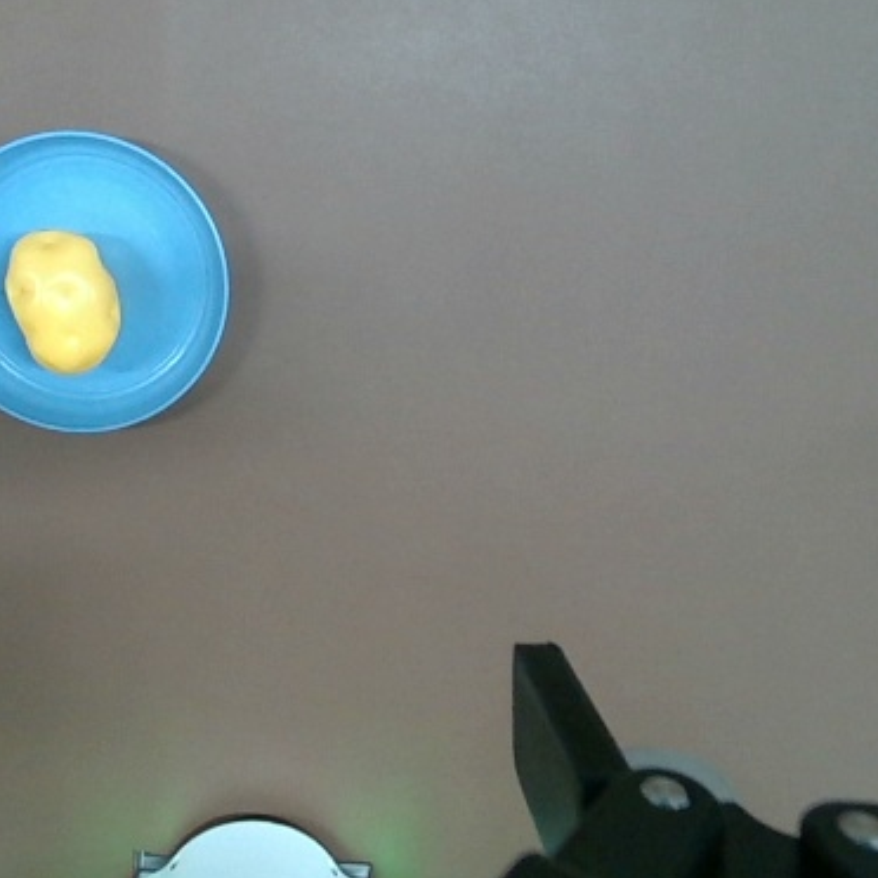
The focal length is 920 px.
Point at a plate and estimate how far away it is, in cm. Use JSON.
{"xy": [97, 185], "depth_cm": 59.2}
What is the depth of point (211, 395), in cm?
63.0
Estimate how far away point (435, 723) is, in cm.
68.6
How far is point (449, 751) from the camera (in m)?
0.691
